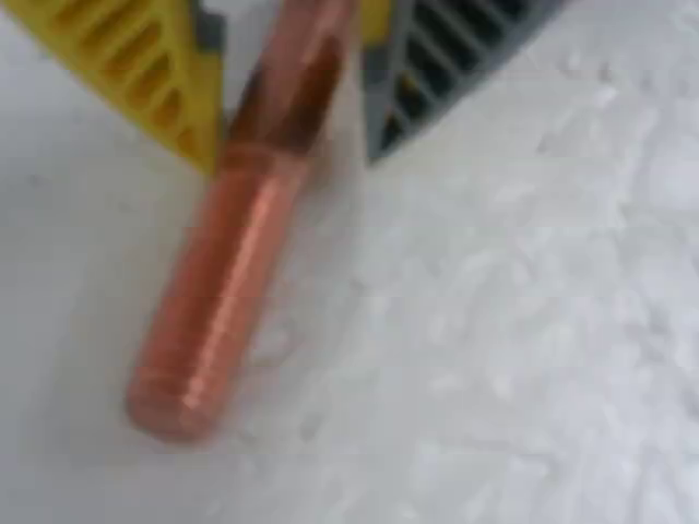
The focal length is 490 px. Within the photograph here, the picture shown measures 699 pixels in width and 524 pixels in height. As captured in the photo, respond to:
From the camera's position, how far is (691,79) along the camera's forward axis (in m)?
0.113

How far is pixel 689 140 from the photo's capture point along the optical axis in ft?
0.369

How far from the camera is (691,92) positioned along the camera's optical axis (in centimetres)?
11.3

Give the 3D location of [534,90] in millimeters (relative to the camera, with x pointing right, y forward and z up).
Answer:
(43, 114, 40)

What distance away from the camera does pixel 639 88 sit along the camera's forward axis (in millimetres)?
114

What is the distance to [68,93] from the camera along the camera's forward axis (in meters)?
0.115

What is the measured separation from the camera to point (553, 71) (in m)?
0.114

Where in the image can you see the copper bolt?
(209, 317)

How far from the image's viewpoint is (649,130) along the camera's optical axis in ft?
0.371

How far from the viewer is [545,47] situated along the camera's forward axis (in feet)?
0.372
